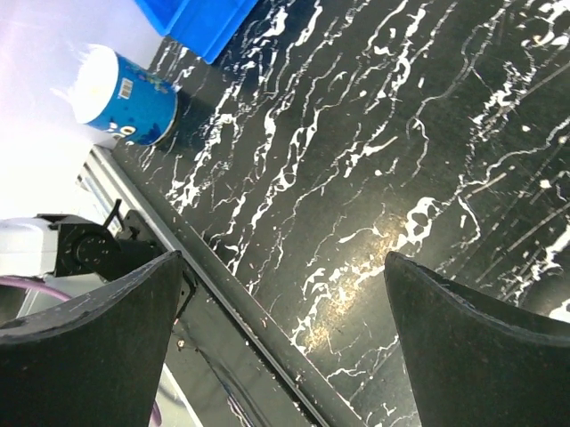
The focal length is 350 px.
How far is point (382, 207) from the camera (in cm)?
33.7
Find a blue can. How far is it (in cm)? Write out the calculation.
Position in the image: (121, 100)
Opposite edges: (108, 133), (141, 68)
Apparent size = √((141 − 108)² + (133 − 68)²) = 73 px
True size ≈ 10.4 cm
Distance = focal length × true size / apparent size = 350 × 10.4 / 73 = 49.9 cm
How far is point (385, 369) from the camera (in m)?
0.313
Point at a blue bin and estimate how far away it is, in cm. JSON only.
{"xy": [202, 24], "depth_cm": 45.5}
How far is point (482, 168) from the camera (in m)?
0.294
